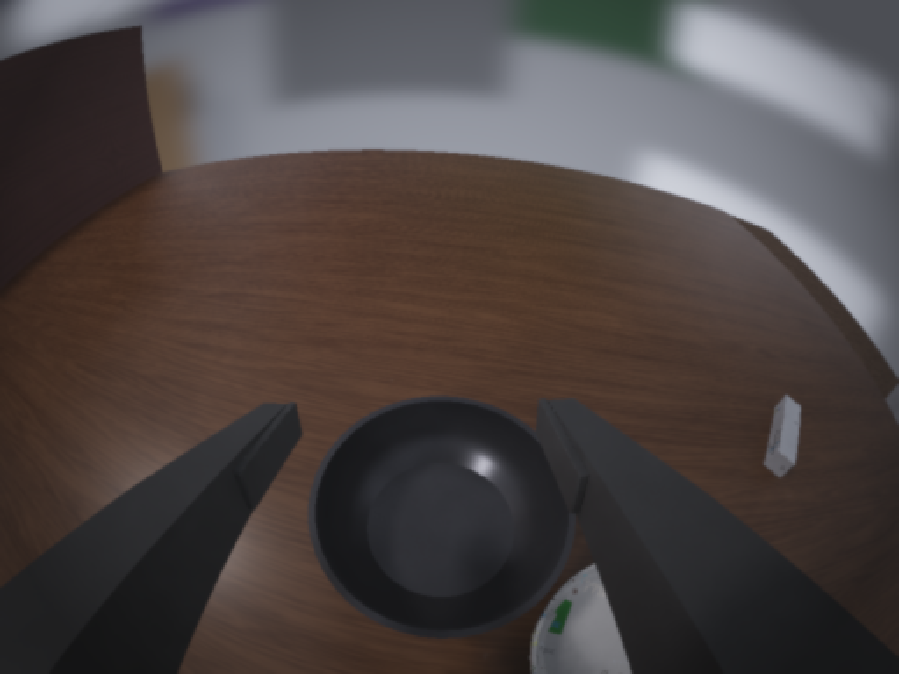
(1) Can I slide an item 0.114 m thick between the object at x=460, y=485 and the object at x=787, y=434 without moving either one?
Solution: yes
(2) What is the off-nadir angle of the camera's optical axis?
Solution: about 48°
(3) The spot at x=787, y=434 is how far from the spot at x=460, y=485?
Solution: about 0.246 m
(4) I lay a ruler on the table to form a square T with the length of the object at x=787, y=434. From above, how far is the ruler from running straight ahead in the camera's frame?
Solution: about 42°
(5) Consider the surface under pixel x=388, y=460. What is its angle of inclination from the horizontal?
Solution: about 47°
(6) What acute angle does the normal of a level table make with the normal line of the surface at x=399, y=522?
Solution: about 0°
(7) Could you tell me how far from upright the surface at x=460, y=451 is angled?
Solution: about 46°
